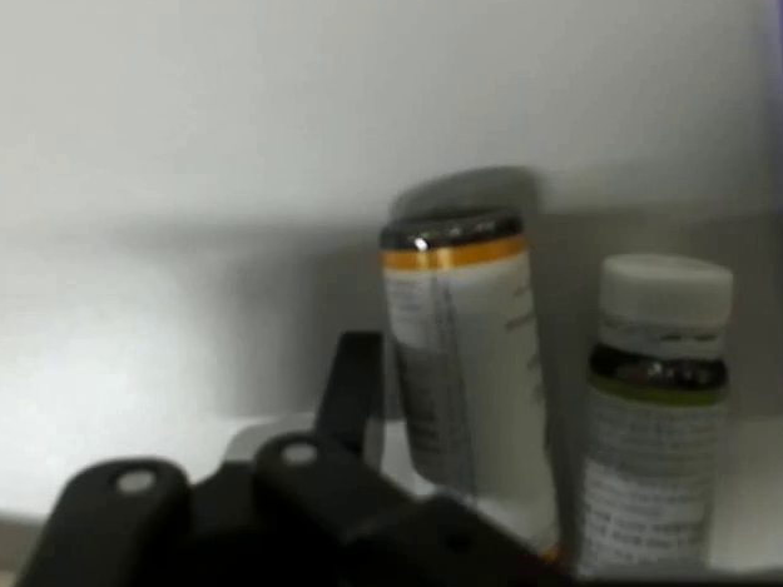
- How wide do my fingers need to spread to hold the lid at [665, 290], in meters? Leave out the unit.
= 0.012
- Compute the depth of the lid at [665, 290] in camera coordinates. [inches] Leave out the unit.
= 6.0
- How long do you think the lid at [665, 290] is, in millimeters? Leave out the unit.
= 22
